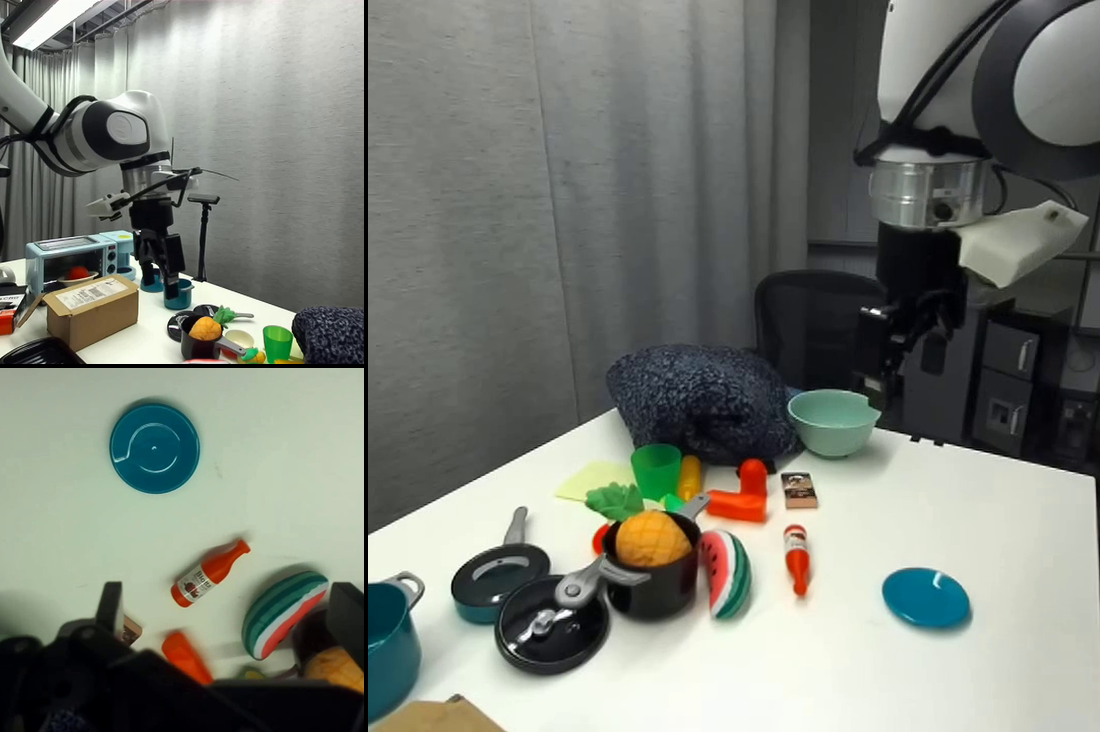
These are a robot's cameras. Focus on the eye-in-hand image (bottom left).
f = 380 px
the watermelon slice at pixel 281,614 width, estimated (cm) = 5.2
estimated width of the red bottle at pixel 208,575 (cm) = 3.4
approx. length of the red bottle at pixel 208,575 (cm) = 11.0
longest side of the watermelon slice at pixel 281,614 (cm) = 12.6
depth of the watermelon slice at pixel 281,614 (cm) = 45.0
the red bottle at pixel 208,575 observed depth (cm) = 45.1
